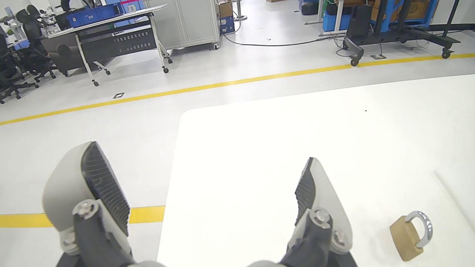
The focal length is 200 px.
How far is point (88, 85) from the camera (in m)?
2.767
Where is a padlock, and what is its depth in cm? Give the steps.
Location: (410, 237)
Edge pixels: (404, 215), (421, 252)
Apparent span = sqrt((421 - 404)^2 + (252 - 215)^2) = 41 px
True span ≈ 4.3 cm
Distance from the camera = focal length * true span / apparent span = 200 * 4.3 / 41 = 21.0 cm
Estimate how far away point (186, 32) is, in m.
2.895
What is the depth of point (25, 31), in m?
2.957
